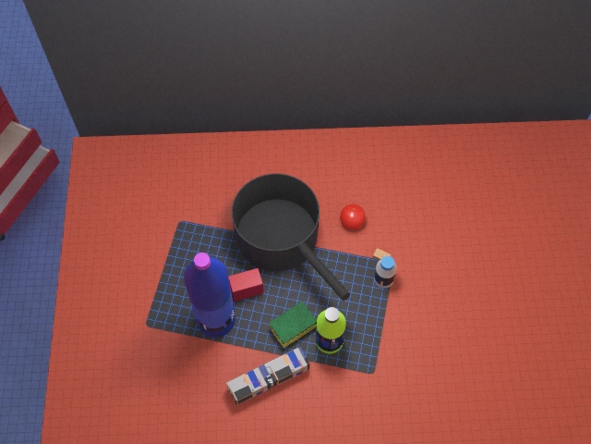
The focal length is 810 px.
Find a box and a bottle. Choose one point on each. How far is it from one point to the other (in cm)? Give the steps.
Box: pixel (268, 376), depth ≈ 173.0 cm
Bottle: pixel (210, 295), depth ≈ 160.5 cm
Gap in the image plane ≈ 21.4 cm
Depth gap = 173.0 - 160.5 = 12.5 cm
Straight-line distance = sqrt(gap in the image plane^2 + depth gap^2) = sqrt(21.4^2 + 12.5^2) = 24.8 cm
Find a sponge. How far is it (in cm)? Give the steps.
Pixel: (293, 324)
Opposite edges: (275, 335), (310, 312)
Apparent size = sqrt((310 - 275)^2 + (335 - 312)^2) = 42 px
Physical size ≈ 9.3 cm
Depth = focal length * physical size / apparent size = 810 * 9.3 / 42 = 179.4 cm
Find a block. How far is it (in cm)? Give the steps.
Pixel: (246, 284)
Opposite edges: (242, 272), (249, 296)
Apparent size = sqrt((249 - 242)^2 + (296 - 272)^2) = 25 px
Physical size ≈ 5.8 cm
Depth = focal length * physical size / apparent size = 810 * 5.8 / 25 = 187.9 cm
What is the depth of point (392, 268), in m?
1.804
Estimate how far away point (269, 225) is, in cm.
193.9
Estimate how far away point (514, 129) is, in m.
2.076
